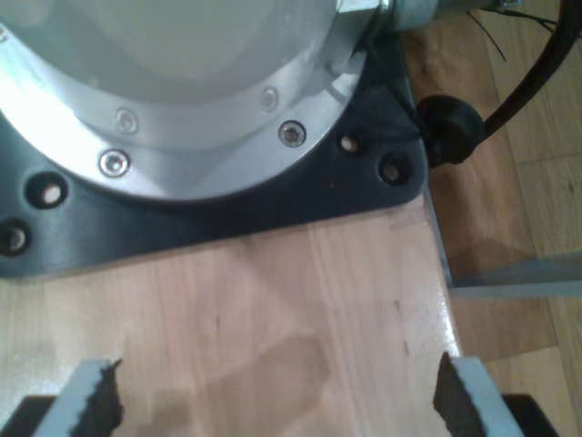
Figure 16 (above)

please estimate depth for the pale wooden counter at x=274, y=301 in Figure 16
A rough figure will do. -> 18 cm
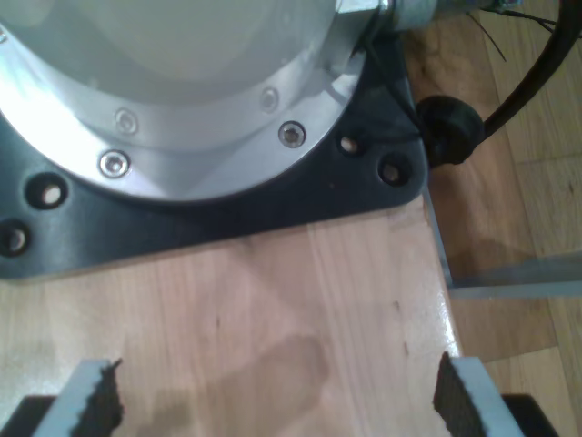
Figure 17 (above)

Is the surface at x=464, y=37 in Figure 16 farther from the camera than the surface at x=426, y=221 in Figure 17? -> yes
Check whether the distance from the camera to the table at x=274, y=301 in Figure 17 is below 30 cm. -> yes
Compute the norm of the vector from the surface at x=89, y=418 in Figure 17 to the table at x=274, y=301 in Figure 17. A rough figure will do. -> 8 cm
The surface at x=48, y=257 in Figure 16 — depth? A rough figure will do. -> 17 cm
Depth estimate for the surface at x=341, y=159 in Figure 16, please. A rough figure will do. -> 18 cm
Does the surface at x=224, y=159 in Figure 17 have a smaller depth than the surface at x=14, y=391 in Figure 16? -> yes
